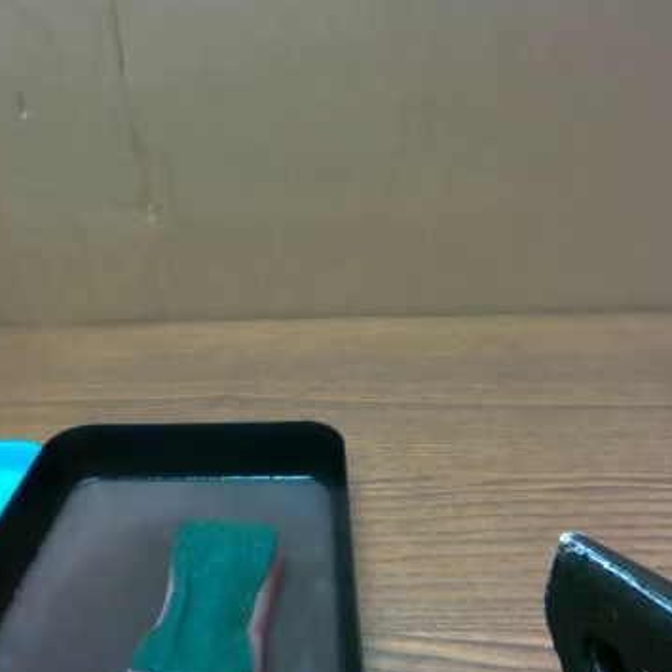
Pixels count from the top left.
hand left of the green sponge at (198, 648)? No
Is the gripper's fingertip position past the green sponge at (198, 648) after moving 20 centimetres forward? Yes
